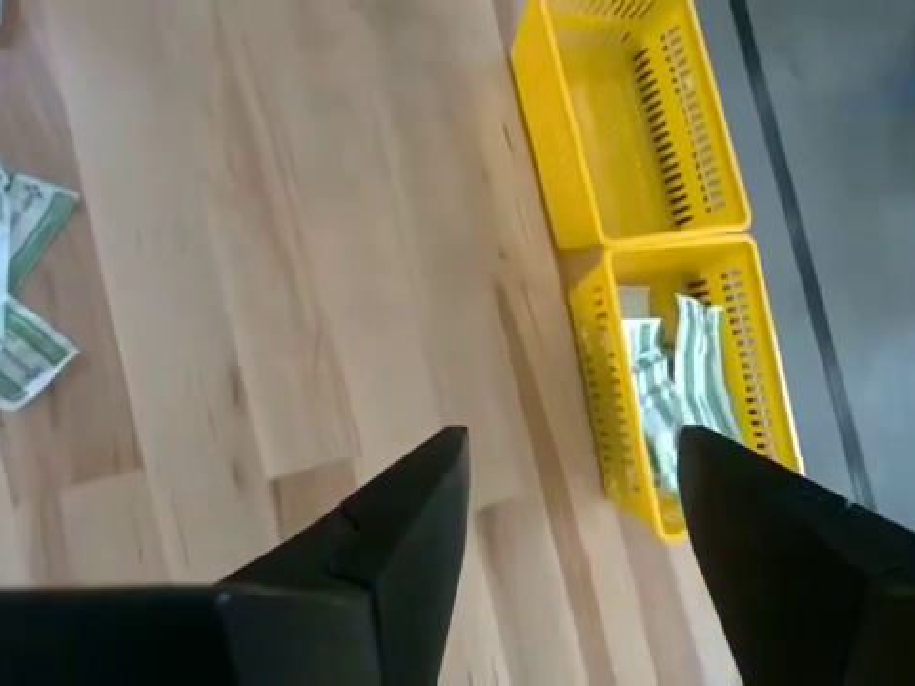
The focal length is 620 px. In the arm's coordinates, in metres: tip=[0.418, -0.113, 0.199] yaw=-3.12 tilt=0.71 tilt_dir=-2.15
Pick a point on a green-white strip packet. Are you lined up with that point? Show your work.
Green-white strip packet: pixel (14, 372)
Going straight down, the gripper lands at: (351, 464)
Offset right in the image ≈ -0.131 m
Offset up in the image ≈ 0.032 m
Image right, in the arm's axes = (cos(yaw), sin(yaw)) = (cos(-3.12), sin(-3.12)) = (-1.000, -0.022)
Image up, in the arm's axes = (-sin(yaw), cos(yaw)) = (0.022, -1.000)
Move = offset right · image right + offset up · image up = -0.131 · (-1.000, -0.022) + 0.032 · (0.022, -1.000) = (0.132, -0.029) m
Target = tip + move = (0.418, -0.113) + (0.132, -0.029) = (0.550, -0.142) m
Length of the move = √(0.132² + (-0.029)²) = 0.135 m
Lined up (within 0.02 m)? 0.135 ≥ 0.02, so no
